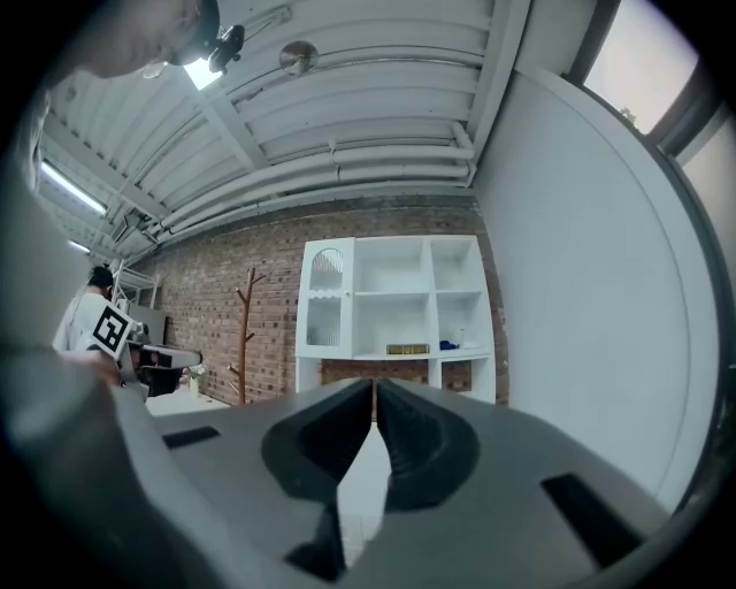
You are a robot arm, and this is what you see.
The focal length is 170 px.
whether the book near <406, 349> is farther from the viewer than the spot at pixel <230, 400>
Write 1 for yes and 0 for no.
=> 0
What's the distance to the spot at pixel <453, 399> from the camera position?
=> 2.6 inches
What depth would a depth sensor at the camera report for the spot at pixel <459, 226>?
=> 49.6 inches
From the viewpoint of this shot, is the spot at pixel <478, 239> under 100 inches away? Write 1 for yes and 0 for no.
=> 1
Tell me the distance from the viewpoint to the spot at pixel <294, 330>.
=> 46.3 inches
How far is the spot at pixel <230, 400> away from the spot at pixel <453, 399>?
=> 72.0 inches
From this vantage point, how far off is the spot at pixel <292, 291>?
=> 49.5 inches
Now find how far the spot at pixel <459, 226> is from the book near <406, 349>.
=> 42.2 inches
